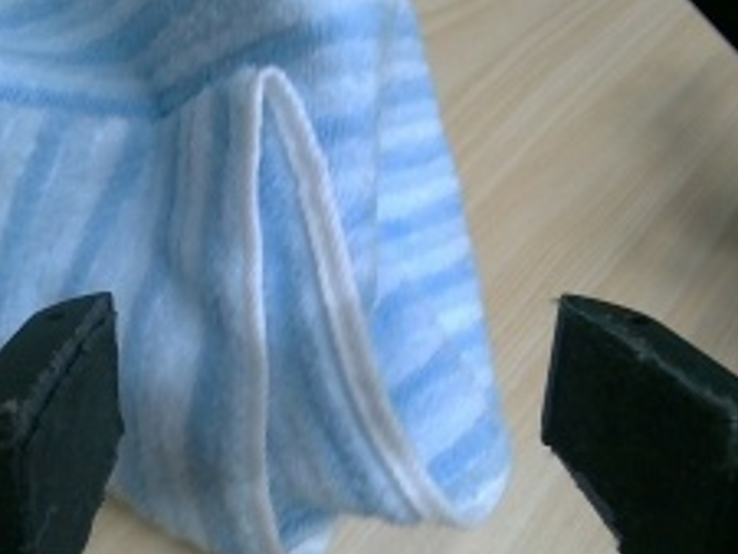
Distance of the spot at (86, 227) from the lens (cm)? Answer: 15.8
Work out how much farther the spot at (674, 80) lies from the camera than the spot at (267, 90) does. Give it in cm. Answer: 24.4
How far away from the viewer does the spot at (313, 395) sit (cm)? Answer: 14.2
